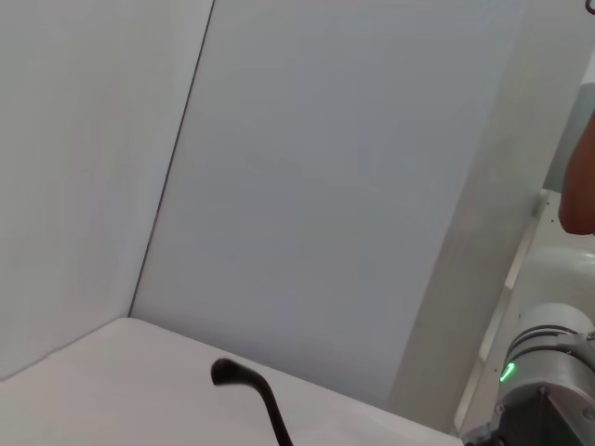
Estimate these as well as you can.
- pixel (314, 248) z distance from camera: 778 millimeters
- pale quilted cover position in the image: no pale quilted cover visible
- the white table at pixel (112, 373) depth value: 652 millimeters
